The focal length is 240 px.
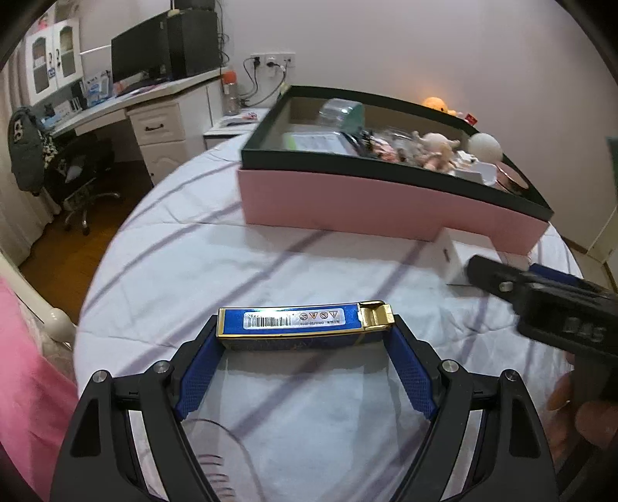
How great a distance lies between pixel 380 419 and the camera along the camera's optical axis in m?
0.09

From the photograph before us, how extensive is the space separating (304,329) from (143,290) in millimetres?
104

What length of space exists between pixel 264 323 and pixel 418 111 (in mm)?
352

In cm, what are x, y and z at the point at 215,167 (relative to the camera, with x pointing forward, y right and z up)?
(21.8, -8.9, 8.7)

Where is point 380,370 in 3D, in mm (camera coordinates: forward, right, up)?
(104, 38, -58)

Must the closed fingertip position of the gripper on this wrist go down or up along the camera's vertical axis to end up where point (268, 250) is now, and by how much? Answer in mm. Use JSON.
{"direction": "up", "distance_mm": 37}

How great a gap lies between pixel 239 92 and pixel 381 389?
1.45m

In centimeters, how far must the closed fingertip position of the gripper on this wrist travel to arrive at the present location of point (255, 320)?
3.9

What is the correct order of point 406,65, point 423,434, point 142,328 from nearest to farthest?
point 423,434 → point 142,328 → point 406,65

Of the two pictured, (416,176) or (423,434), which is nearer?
(423,434)

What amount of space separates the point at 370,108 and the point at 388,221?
0.23m

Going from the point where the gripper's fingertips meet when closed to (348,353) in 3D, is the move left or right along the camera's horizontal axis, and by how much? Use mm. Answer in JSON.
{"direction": "right", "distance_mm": 23}

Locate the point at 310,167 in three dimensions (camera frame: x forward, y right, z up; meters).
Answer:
(0.134, 0.004, 0.051)

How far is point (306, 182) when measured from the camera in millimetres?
141

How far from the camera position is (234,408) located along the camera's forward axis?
0.289 ft

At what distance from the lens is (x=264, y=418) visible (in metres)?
0.09

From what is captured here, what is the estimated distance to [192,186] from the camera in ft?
0.64

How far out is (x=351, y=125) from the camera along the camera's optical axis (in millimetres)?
220

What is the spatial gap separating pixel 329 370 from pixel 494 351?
0.11 meters

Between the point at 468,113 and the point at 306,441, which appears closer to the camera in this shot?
the point at 306,441

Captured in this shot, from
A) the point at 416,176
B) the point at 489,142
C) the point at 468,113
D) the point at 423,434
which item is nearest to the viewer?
the point at 423,434

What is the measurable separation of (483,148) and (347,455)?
0.963 feet

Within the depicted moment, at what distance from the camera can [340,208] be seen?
153 mm

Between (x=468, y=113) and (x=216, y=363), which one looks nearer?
(x=216, y=363)

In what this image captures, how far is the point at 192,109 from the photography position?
0.81 meters

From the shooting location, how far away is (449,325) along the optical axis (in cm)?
12.0

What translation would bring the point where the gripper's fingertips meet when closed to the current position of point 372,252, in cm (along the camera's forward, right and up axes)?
(2.5, 4.7, 3.6)
